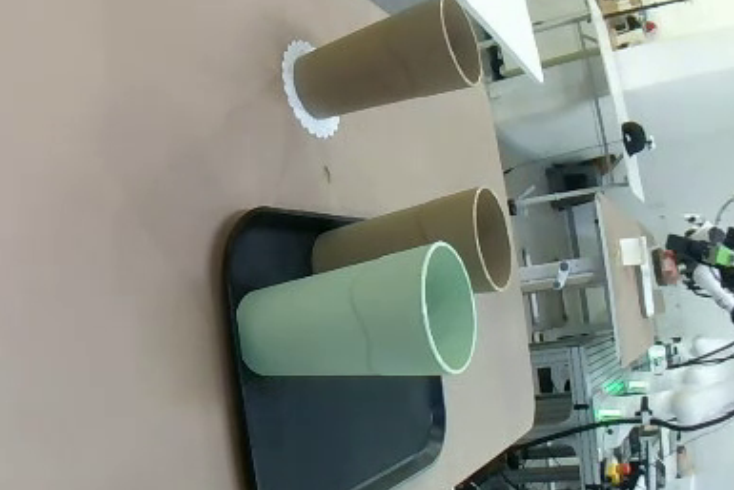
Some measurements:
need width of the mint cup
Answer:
75 millimeters
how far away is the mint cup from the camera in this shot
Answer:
435 millimeters
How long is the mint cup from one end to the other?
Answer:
172 millimeters
